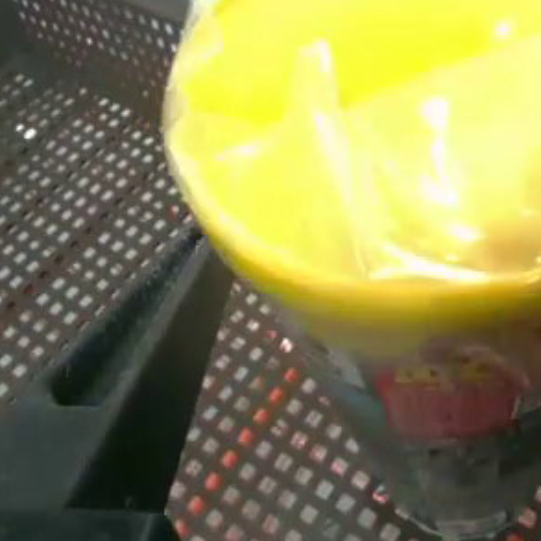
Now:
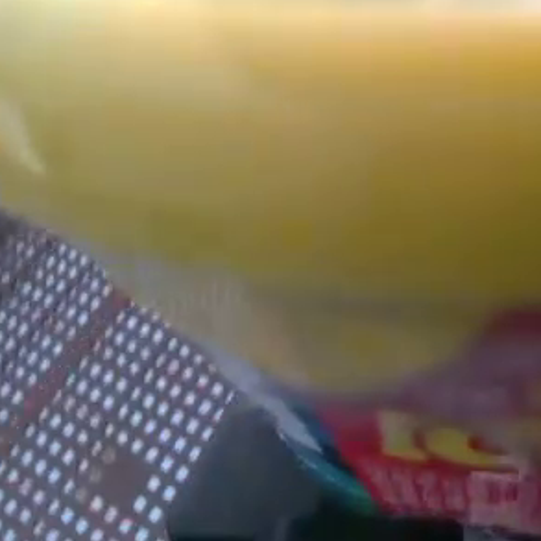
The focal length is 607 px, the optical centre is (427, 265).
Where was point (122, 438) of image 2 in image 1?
hidden
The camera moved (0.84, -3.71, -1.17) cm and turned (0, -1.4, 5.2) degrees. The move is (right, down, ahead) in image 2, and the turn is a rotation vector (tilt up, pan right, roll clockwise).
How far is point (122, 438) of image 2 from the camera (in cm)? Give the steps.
In image 1: hidden, so can't triangulate
Estimated depth ≈ 31.9 cm
